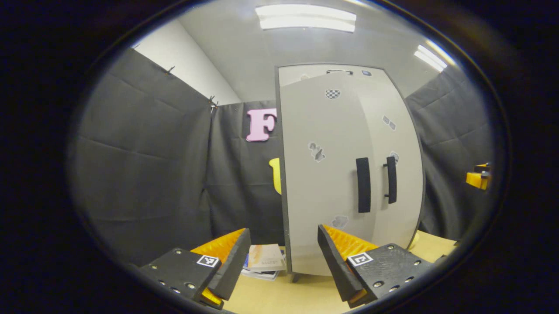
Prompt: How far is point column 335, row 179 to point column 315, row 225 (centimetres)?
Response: From point column 335, row 179 to point column 315, row 225 it is 16.4 centimeters.

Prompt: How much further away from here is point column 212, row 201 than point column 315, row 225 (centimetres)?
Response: The distance from the camera to point column 212, row 201 minus the distance to point column 315, row 225 comes out to 68.5 centimeters.

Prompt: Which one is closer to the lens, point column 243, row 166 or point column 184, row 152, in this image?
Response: Of point column 184, row 152 and point column 243, row 166, the one nearer the lens is point column 184, row 152.

